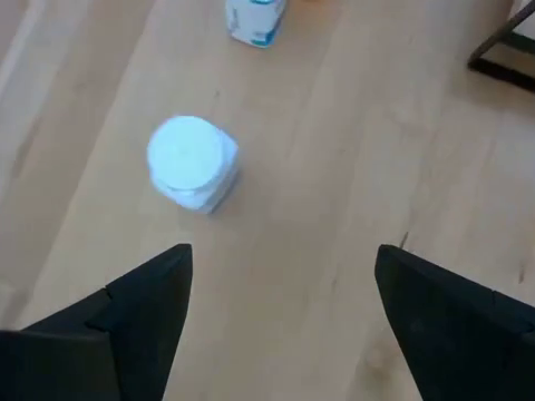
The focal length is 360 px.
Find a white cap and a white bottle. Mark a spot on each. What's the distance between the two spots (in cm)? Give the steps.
White cap: pixel (186, 143), depth ≈ 18.5 cm
White bottle: pixel (253, 28), depth ≈ 25.4 cm
Offset across the image ≈ 9.9 cm
Depth offset = 25.4 - 18.5 = 6.9 cm
Distance = sqrt(offset across the image^2 + depth offset^2) = sqrt(9.9^2 + 6.9^2) = 12.1 cm
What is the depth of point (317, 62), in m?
0.277
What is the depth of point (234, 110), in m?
0.273
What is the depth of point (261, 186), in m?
0.266
